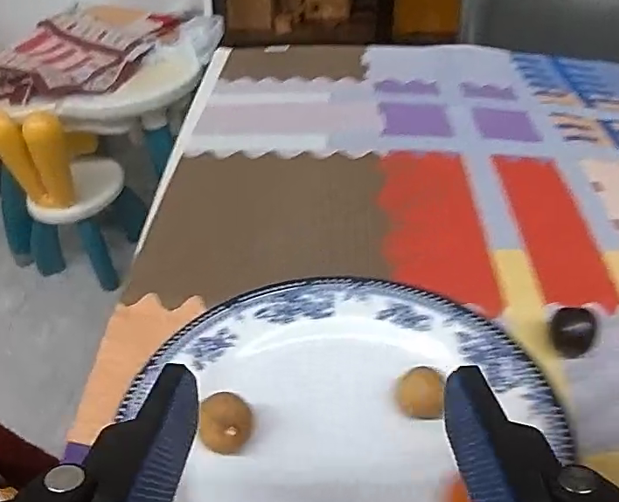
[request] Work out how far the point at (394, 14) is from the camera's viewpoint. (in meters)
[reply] About 1.185 m.
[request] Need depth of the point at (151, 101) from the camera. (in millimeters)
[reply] About 1093 mm.
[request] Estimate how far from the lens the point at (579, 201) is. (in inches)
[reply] About 15.3 in.
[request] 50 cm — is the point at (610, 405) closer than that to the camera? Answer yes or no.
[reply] Yes.
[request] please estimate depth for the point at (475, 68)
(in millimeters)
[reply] About 583 mm.
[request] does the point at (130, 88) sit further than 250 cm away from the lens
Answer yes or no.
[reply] No.
